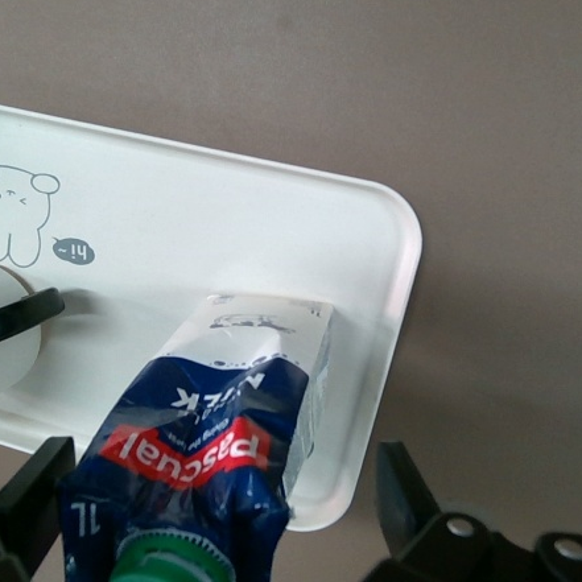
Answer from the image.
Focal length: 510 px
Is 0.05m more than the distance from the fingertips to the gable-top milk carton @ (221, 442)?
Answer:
Yes
